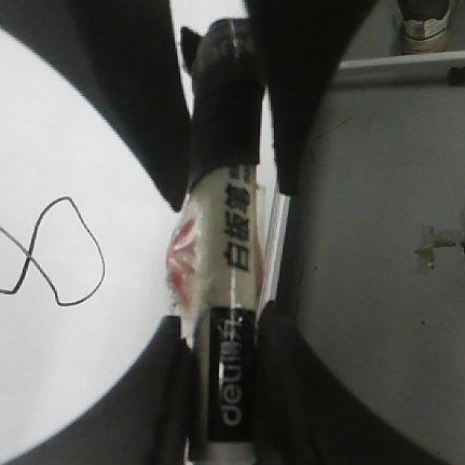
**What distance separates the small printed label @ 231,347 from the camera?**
123 mm

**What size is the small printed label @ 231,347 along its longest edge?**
29 mm

